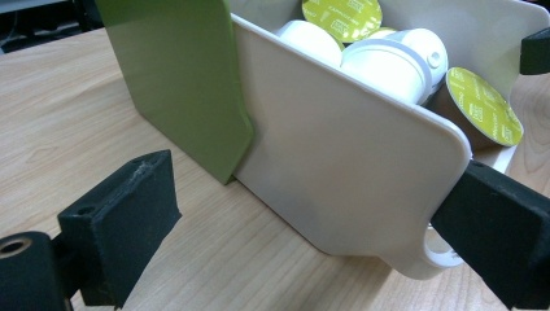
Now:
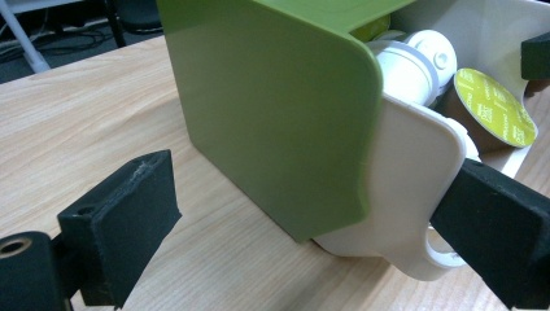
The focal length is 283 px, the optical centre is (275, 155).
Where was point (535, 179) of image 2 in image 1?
hidden
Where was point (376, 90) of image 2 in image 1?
[224, 13]
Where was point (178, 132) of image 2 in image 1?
[126, 104]
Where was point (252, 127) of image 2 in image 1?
[169, 77]
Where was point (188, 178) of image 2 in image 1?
[131, 139]
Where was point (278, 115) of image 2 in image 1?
[181, 59]
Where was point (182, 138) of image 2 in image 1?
[129, 108]
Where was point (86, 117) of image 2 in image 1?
[38, 93]
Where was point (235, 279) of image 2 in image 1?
hidden
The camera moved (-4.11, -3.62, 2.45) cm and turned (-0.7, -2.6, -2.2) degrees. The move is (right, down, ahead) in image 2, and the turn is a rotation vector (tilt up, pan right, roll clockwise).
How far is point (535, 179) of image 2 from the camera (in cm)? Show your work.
Same point in image 1: hidden, so can't triangulate
Depth ≈ 21.6 cm
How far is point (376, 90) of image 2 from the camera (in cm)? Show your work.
Same point in image 1: (224, 13)
Lens distortion: small
Without the rotation = (224, 13) rotated by (0.7, 2.6, 2.2) degrees = (242, 8)
Parallax in x = 242 - 376 = -134 px
Pixels from centre = 242 - 275 = -33 px
Depth = (focal length × move right - pixels from centre × move ahead) / parallax = (283 × (-4.11) - (-33) × 2.45) / (-134) = (-1163.13 - (-80.85)) / (-134) = -1082.28 / (-134) = 8.1 cm
